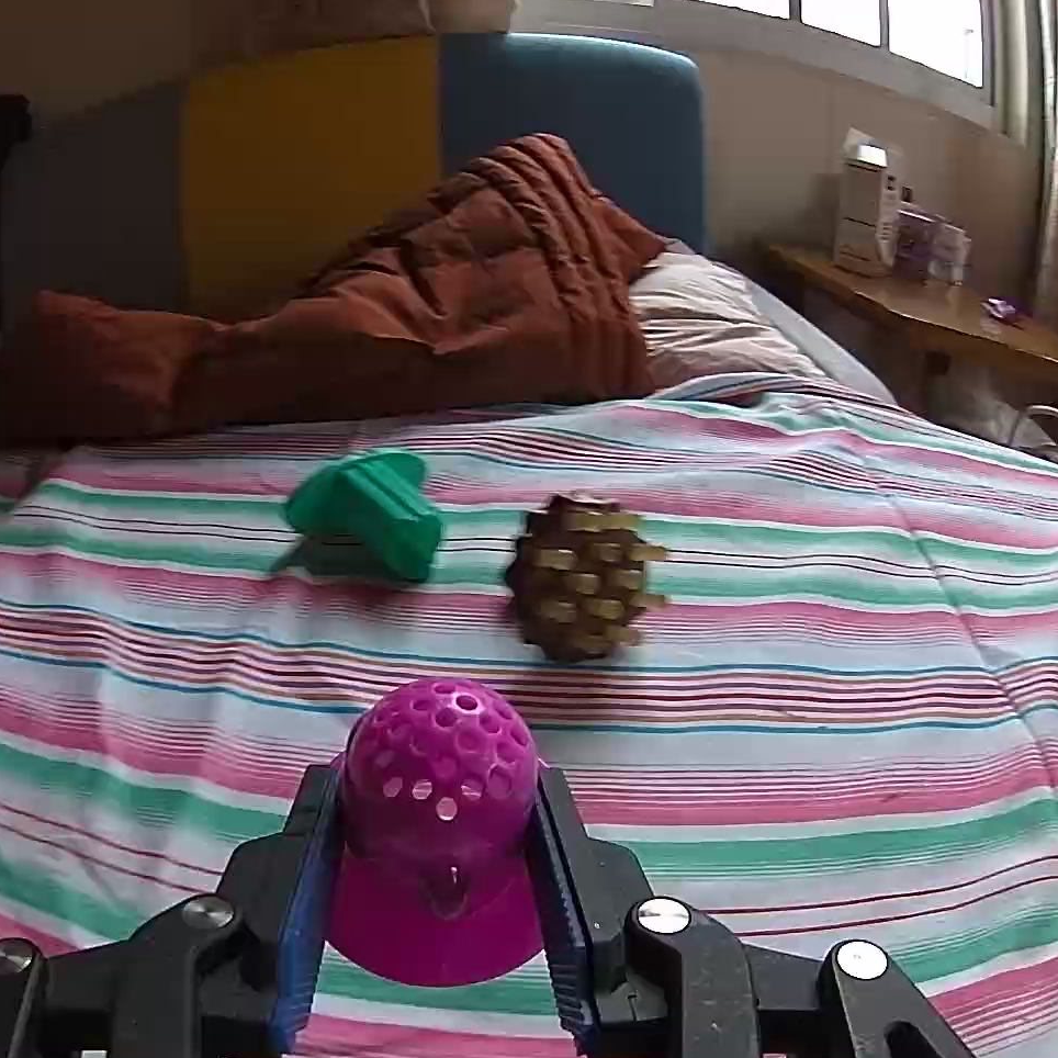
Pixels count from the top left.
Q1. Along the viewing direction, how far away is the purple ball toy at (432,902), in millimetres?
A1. 99

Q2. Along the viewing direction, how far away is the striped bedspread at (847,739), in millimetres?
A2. 213

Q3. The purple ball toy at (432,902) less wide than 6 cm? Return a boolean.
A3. True

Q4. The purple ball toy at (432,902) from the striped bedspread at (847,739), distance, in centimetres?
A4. 19.3

